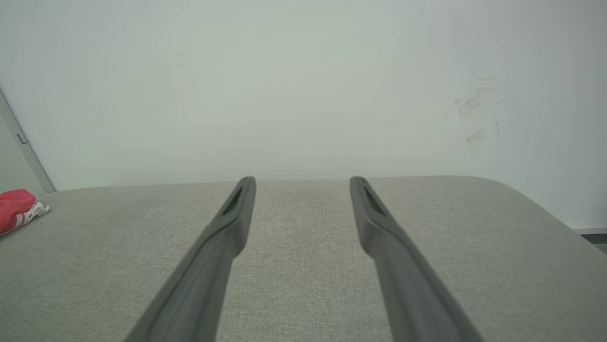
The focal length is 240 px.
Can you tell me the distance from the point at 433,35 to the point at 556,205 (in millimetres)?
637

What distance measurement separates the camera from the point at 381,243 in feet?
0.25

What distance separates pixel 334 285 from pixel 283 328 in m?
0.07

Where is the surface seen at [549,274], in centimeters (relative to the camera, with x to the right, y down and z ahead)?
(27.2, 11.5, 24.9)

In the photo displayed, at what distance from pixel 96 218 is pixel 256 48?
49.5 centimetres

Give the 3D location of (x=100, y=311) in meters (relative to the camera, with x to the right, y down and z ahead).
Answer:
(-0.218, 0.150, 0.239)

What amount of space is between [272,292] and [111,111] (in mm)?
760

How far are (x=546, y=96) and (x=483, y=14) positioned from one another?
0.884 ft

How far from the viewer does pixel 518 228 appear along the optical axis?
322 millimetres

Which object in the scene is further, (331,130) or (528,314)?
(331,130)

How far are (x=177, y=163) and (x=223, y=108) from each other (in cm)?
24.8

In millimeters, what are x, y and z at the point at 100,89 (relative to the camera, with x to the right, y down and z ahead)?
(-593, -237, 658)

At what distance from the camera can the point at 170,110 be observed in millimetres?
664

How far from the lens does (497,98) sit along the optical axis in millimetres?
578

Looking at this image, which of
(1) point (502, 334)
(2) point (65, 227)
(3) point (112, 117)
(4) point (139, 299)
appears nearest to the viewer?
(1) point (502, 334)

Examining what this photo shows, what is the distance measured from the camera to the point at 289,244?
1.019 feet

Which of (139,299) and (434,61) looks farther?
(434,61)

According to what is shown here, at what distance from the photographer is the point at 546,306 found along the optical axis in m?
0.22

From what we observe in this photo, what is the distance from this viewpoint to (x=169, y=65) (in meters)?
0.61

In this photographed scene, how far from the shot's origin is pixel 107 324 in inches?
8.86

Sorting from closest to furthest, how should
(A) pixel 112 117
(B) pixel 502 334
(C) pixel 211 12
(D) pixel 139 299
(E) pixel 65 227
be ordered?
(B) pixel 502 334 → (D) pixel 139 299 → (E) pixel 65 227 → (C) pixel 211 12 → (A) pixel 112 117

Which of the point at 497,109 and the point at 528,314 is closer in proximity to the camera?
the point at 528,314

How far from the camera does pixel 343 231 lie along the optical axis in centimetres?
32.6
